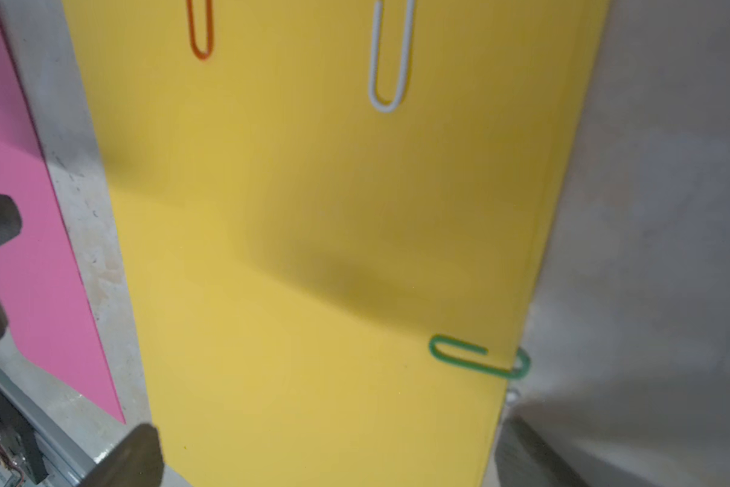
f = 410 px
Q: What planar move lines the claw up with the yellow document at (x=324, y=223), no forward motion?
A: left: 3 millimetres, up: 37 millimetres
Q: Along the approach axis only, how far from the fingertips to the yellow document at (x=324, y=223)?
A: 26 millimetres
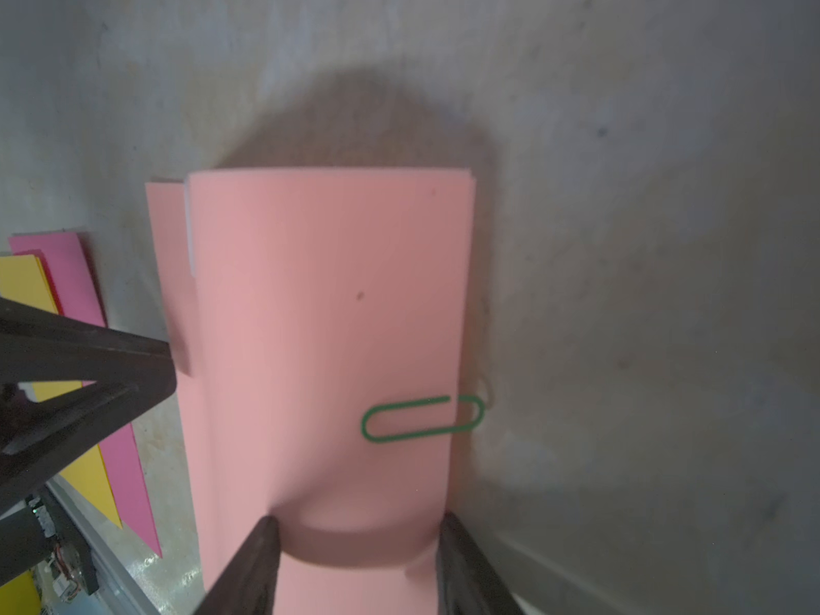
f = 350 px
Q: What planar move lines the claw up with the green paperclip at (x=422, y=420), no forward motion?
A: right: 13 millimetres, up: 36 millimetres
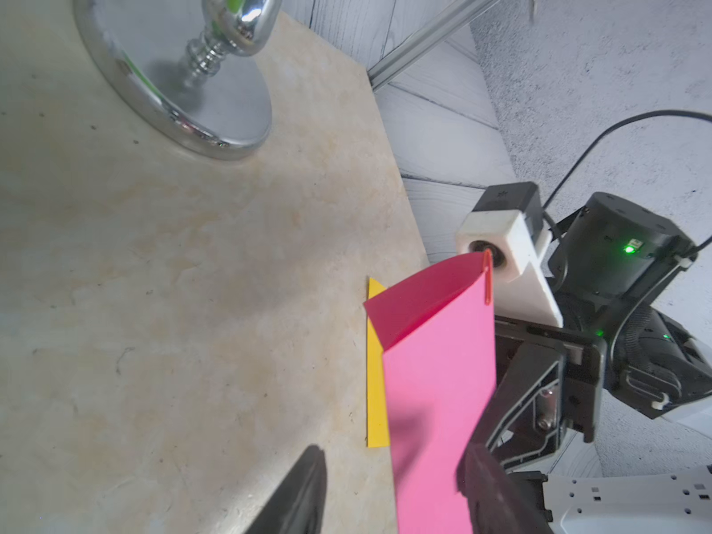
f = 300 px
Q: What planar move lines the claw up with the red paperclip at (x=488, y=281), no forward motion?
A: right: 39 millimetres, up: 36 millimetres
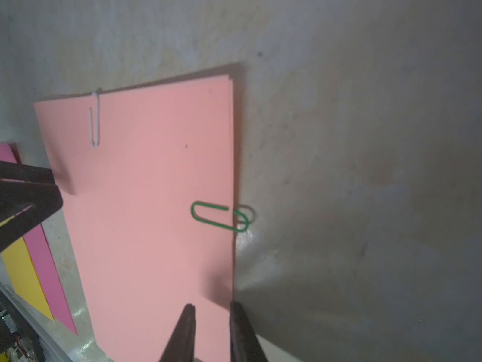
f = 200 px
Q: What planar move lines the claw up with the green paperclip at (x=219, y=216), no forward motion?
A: right: 2 millimetres, up: 44 millimetres
